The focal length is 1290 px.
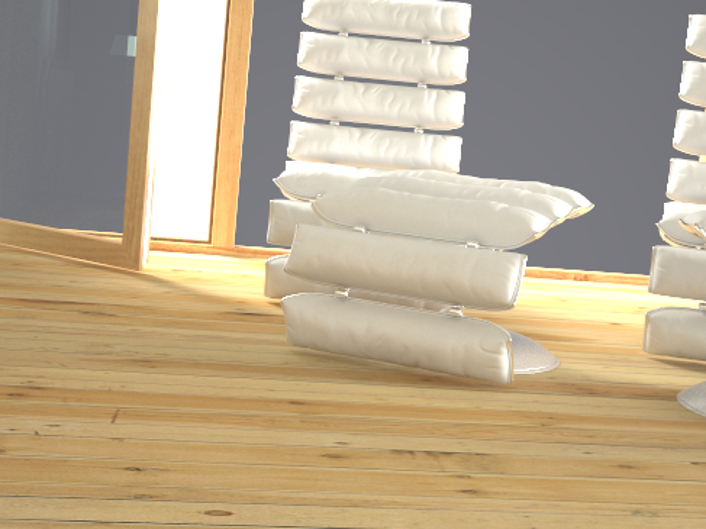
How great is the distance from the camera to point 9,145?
4.35 m

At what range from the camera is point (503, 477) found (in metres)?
2.11

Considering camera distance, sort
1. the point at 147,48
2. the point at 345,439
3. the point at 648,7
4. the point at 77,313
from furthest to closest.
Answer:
the point at 648,7 → the point at 147,48 → the point at 77,313 → the point at 345,439

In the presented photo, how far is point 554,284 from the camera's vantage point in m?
4.76

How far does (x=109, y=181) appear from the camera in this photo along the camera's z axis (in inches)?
161

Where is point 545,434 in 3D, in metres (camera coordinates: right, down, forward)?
(0.37, 0.32, 2.43)

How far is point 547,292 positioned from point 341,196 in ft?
5.52

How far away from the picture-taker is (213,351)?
294cm

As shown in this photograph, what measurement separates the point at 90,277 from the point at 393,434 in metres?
1.80

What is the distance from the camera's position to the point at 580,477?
215 cm

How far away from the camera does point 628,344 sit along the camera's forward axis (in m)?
3.56

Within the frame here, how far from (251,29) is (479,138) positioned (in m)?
0.94

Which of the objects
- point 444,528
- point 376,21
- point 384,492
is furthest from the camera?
point 376,21

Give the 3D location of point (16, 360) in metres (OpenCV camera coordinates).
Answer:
(-0.69, 0.20, 2.66)

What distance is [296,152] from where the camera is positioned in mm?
4210

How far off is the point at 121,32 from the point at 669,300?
6.97 ft

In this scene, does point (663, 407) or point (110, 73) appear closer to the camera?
point (663, 407)

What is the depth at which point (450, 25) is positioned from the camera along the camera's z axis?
432 centimetres

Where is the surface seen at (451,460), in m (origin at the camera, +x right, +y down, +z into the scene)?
(0.17, 0.33, 2.19)

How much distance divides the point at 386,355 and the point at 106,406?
0.75 m

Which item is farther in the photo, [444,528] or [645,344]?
[645,344]

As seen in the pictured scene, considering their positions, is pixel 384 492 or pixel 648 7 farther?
pixel 648 7

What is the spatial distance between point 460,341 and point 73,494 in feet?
3.77
